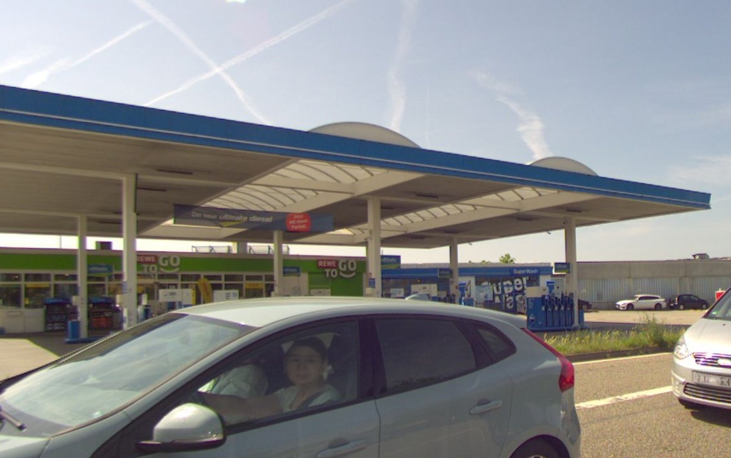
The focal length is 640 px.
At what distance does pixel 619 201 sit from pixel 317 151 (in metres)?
14.1

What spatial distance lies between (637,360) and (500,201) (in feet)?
49.9

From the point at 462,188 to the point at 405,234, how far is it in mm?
14047

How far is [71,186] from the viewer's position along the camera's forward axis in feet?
69.7

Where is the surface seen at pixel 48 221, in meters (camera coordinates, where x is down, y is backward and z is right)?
(-0.25, -29.02, -13.12)

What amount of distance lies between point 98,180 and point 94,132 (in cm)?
619

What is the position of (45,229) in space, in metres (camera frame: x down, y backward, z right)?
(0.07, -31.49, -14.37)

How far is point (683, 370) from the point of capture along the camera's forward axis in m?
6.61

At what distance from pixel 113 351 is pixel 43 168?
53.8 feet

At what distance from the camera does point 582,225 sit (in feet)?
107

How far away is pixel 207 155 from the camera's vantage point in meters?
17.2

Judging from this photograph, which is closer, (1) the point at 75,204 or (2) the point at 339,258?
(1) the point at 75,204

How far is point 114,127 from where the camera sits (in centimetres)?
1481

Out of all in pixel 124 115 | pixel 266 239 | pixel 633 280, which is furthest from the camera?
pixel 633 280

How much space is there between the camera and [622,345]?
12914 millimetres

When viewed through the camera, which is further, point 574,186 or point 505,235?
point 505,235

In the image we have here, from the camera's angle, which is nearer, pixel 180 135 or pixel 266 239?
pixel 180 135

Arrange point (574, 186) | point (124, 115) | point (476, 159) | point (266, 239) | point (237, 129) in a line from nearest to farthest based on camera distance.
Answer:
point (124, 115) → point (237, 129) → point (476, 159) → point (574, 186) → point (266, 239)

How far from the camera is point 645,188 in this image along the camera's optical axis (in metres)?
24.1

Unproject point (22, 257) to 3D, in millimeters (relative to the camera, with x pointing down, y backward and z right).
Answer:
(1349, -31865, -15585)

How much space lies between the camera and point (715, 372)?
6.26m

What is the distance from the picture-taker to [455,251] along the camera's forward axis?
36.0 m

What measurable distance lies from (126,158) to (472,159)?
9.62m
